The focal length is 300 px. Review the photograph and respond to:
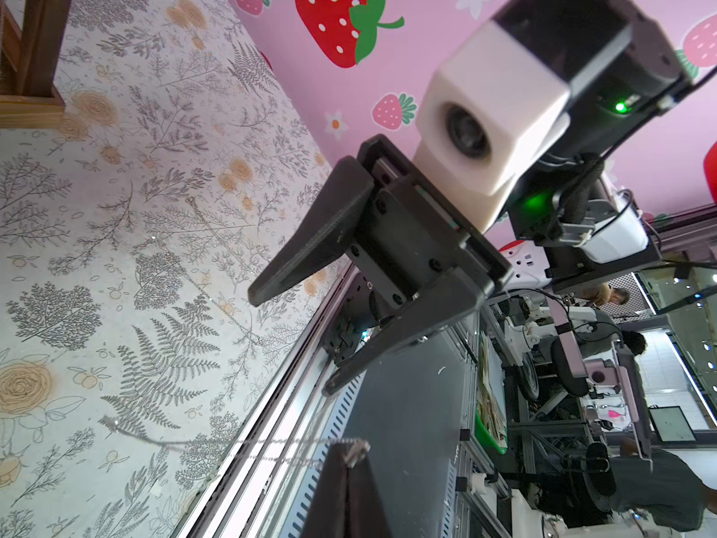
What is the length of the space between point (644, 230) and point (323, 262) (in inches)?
13.09

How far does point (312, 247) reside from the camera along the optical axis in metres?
0.151

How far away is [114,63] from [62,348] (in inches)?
12.68

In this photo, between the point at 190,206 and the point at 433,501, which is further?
the point at 433,501

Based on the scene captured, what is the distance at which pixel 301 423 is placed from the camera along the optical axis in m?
0.419

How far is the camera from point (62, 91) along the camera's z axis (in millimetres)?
321

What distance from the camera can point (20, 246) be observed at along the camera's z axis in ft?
0.857

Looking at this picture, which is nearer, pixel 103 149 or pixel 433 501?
pixel 103 149

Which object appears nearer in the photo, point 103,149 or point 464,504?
point 103,149

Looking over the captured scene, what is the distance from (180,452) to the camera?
0.303 meters

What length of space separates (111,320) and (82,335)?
0.97 inches

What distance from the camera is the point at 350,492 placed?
69 mm

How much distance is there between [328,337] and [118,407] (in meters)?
0.283

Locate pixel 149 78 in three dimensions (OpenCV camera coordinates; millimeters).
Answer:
(-277, -236, 402)

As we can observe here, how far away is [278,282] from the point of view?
0.505 feet

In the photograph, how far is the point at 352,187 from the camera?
15.8 centimetres

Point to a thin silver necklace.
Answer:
(233,442)

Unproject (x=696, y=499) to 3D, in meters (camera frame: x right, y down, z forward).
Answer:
(1.880, 1.195, 1.652)
